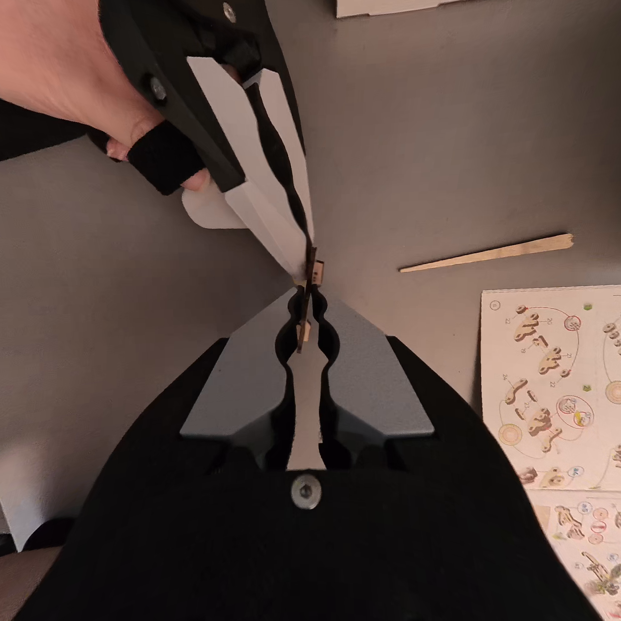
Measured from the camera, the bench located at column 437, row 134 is 16.0 cm away.
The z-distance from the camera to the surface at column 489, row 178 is 16.2 cm.
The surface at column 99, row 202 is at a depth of 18.4 cm.
